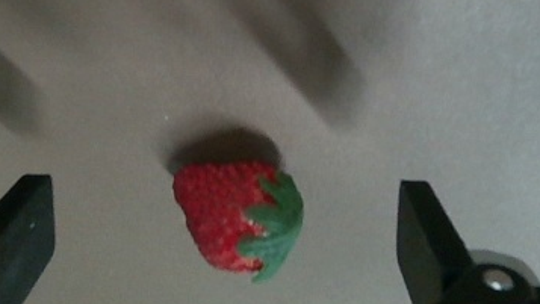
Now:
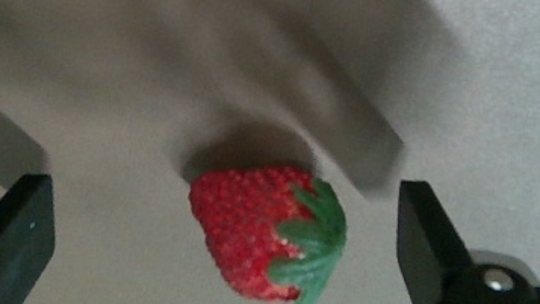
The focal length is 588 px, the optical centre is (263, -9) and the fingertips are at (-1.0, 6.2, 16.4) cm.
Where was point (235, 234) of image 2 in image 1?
[211, 216]
